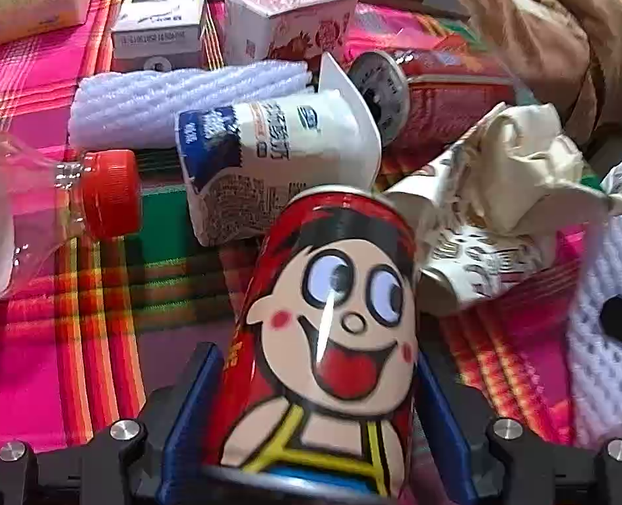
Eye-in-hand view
How far off is the milk carton at column 271, row 165 from whoever took this picture?
Answer:
120 mm.
The red cap at column 112, row 194 — depth?
Answer:
115 mm.
Which of pixel column 131, row 325 or the red cartoon can at column 324, row 343 is the shorter distance from the camera?
Answer:
The red cartoon can at column 324, row 343.
